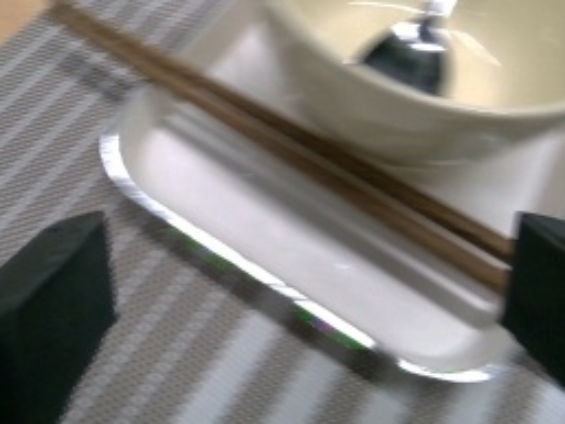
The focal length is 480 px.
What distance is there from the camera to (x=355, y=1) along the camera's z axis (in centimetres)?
20.0

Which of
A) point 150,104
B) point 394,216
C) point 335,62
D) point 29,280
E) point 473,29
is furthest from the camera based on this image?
point 473,29

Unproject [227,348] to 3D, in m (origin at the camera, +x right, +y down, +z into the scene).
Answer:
(-0.018, 0.043, 0.151)

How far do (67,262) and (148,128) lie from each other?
111 mm

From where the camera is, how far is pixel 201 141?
0.180 metres

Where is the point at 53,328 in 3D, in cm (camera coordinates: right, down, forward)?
(-3.4, 1.7, 7.0)

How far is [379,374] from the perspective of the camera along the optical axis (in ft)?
0.500

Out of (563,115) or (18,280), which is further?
(563,115)

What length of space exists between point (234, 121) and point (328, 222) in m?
0.049

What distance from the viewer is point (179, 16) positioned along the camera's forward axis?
21.0cm

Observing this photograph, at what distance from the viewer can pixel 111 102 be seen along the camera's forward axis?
0.614ft

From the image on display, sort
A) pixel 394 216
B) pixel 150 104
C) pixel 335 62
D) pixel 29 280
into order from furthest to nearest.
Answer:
1. pixel 150 104
2. pixel 394 216
3. pixel 335 62
4. pixel 29 280

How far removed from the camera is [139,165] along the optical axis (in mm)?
171

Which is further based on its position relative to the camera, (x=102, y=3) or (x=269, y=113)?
(x=102, y=3)

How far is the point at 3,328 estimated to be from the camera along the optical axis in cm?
5.9

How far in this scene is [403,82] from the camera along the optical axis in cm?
16.2

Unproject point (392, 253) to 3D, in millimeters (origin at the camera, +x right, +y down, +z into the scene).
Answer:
(38, 15, 169)

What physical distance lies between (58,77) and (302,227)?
11.7cm

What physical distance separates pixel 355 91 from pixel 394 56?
0.177ft

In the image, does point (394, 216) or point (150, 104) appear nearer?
point (394, 216)

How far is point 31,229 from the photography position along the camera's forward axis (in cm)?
16.2

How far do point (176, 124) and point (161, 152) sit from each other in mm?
14

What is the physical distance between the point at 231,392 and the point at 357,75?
0.099 m
